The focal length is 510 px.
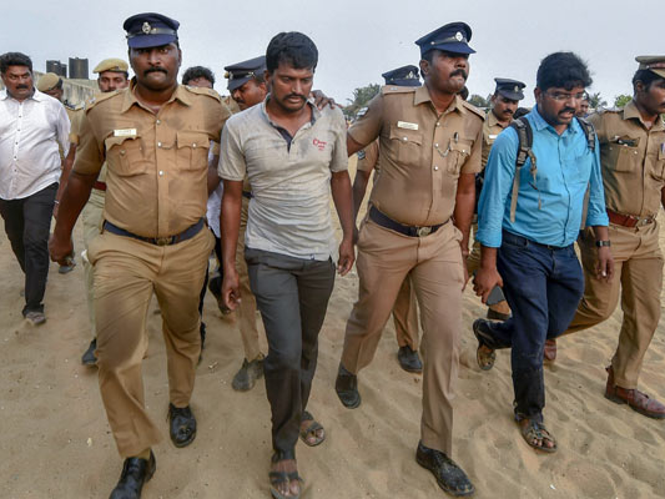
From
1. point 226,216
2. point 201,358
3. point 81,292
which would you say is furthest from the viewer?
point 81,292

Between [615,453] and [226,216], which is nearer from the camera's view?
[226,216]

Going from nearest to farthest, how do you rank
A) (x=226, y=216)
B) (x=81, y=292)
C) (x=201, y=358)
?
(x=226, y=216)
(x=201, y=358)
(x=81, y=292)

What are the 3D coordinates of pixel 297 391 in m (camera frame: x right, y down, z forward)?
(-0.18, 0.73, 2.60)

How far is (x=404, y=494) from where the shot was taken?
2.74m

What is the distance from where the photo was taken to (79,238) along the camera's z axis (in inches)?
301

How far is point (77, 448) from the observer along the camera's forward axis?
289cm

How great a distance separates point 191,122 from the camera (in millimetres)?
2674

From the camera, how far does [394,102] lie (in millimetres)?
3167

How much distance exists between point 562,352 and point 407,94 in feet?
9.54

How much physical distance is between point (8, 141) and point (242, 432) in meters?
3.28

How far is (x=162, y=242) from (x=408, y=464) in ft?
6.18

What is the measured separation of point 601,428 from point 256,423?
7.68 ft

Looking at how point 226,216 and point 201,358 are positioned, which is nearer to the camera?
point 226,216

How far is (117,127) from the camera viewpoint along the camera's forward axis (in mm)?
2524

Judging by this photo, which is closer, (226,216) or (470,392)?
(226,216)

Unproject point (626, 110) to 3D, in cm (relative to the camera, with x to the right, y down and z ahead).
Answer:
(215, -102, 382)

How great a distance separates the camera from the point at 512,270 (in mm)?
3294

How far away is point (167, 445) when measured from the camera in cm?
295

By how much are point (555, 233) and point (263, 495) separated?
2.35m

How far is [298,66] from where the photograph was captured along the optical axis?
8.32ft

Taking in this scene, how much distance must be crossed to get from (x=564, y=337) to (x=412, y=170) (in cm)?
287

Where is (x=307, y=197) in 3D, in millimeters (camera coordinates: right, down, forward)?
(-135, -277, 2696)
